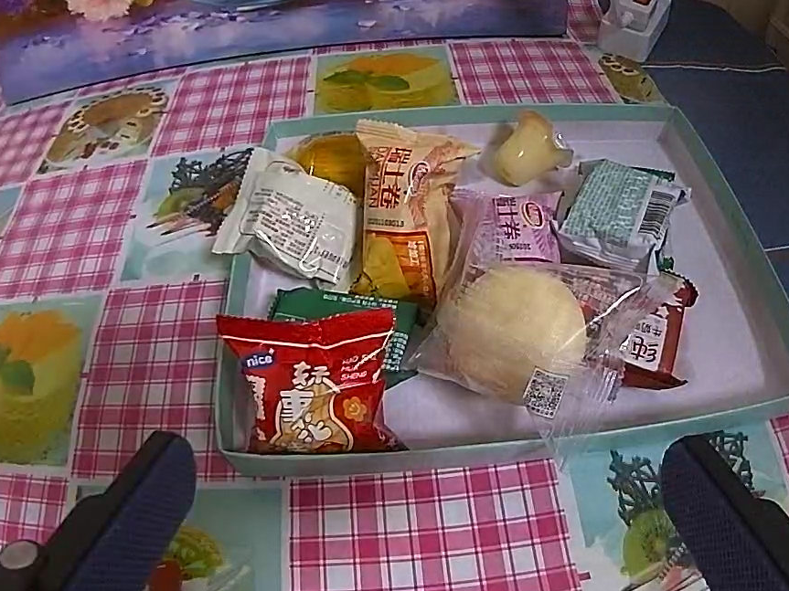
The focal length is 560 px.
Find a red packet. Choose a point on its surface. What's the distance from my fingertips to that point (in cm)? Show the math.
Where the fingertips would meet: at (427, 425), depth ≈ 12.9 cm
Red packet: at (314, 375), depth ≈ 20.9 cm
Ahead = object depth - fingertip depth = 20.9 - 12.9 = 8.0 cm
Right of the fingertips ≈ -4.3 cm
Down from the fingertips ≈ 0.4 cm
Distance = √(ahead² + right² + down²) = √(8.0² + (-4.3)² + 0.4²) = 9.1 cm
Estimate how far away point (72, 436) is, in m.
0.255
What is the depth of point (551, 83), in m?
0.442
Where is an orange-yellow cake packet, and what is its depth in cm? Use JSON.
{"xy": [410, 165], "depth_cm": 27.2}
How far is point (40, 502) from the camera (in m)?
0.229
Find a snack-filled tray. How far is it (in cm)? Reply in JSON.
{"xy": [745, 363], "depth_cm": 27.2}
